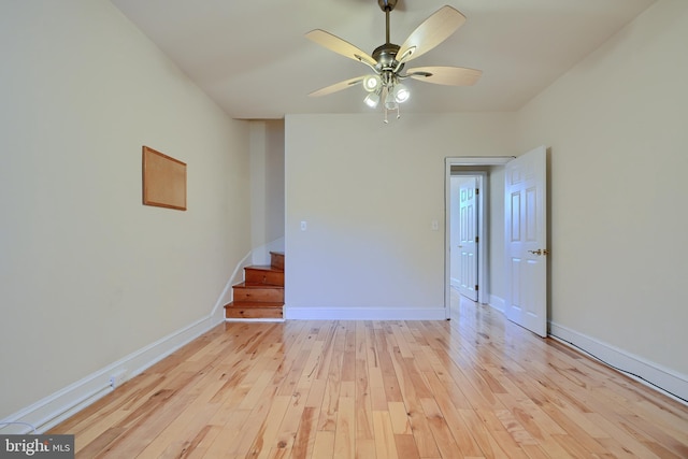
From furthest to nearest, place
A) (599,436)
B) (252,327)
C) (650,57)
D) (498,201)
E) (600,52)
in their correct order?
(498,201), (252,327), (600,52), (650,57), (599,436)

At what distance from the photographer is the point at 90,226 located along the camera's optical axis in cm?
193

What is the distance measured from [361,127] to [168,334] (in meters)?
3.07

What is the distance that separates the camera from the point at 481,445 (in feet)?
4.93

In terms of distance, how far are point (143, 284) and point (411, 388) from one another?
2.13m

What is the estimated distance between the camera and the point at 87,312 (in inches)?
75.3

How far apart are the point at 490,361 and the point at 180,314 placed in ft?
9.09

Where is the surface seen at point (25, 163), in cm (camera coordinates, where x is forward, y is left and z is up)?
(155, 159, 33)

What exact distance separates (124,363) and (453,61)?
3.51 metres

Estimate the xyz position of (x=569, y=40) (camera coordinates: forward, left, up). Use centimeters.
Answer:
(244, -177, 149)

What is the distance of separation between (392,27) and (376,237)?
2271 millimetres

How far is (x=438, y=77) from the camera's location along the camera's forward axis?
7.54 ft

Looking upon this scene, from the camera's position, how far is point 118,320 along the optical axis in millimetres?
2156

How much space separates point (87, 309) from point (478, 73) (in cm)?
300

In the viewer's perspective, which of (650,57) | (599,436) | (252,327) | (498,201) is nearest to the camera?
(599,436)

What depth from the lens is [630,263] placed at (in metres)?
2.31

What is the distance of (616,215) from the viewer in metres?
2.42

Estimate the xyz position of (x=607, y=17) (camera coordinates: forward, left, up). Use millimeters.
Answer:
(2211, -1876, 1506)

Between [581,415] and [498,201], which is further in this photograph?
[498,201]

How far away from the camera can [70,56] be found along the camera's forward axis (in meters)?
1.80

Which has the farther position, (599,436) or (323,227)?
(323,227)

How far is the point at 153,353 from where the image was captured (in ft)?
8.20

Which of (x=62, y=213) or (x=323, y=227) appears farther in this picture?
(x=323, y=227)
